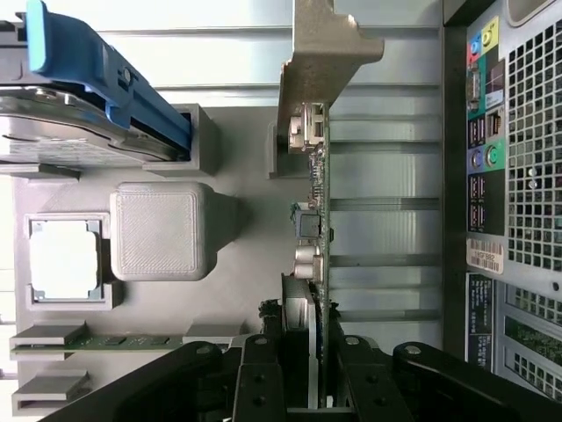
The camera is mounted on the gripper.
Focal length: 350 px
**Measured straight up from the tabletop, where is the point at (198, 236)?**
Approx. 14.6 centimeters.

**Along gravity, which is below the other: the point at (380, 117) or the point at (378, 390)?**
The point at (380, 117).

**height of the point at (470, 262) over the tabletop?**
Approx. 2.1 centimeters.

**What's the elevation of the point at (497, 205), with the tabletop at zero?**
Approx. 4.6 centimeters.

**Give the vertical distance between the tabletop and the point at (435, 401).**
Approx. 15.2 centimeters.

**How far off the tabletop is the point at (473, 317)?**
Approx. 1.5 centimeters.

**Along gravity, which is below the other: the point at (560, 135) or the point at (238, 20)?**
The point at (238, 20).

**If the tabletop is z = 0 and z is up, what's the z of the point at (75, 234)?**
Approx. 2.4 centimeters.

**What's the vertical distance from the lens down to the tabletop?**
Approx. 24.3 centimeters.

